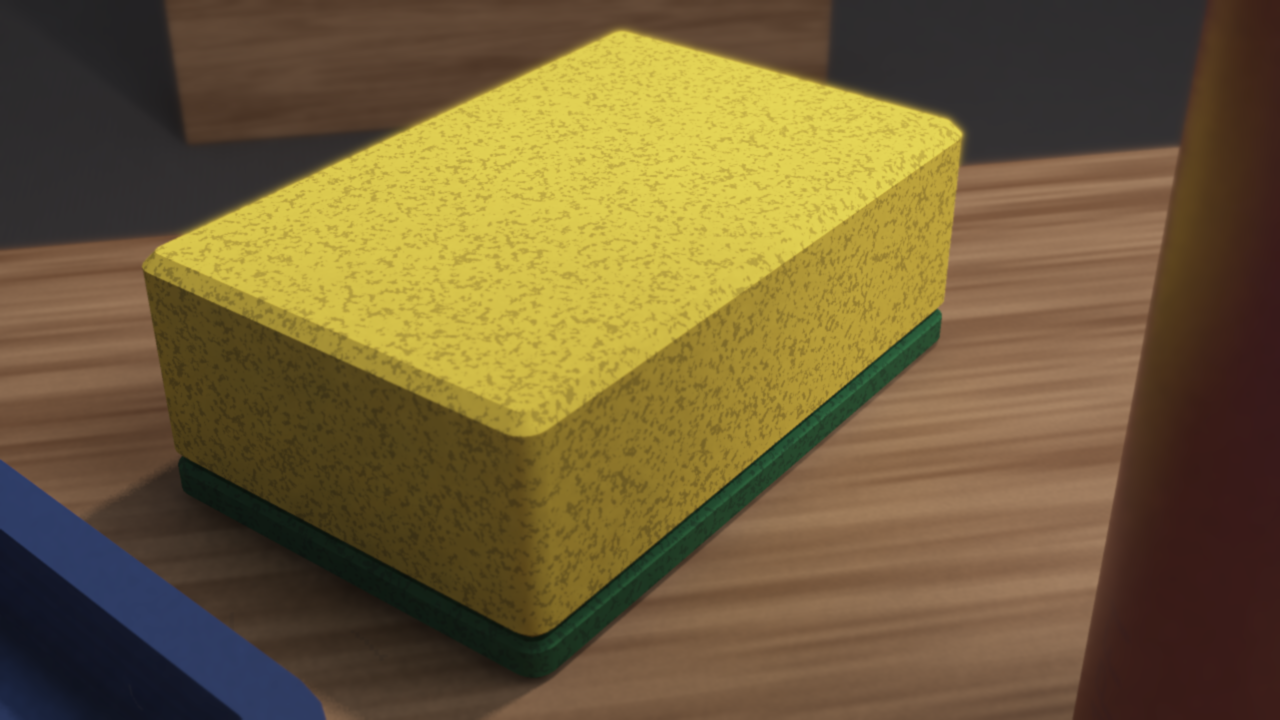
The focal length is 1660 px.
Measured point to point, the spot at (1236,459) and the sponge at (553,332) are 9.2 centimeters apart.
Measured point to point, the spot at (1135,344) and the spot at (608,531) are 11.4 centimeters apart.
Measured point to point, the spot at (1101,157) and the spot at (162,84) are 197.8 centimeters apart.
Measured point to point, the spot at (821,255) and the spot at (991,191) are 10.6 centimeters apart.
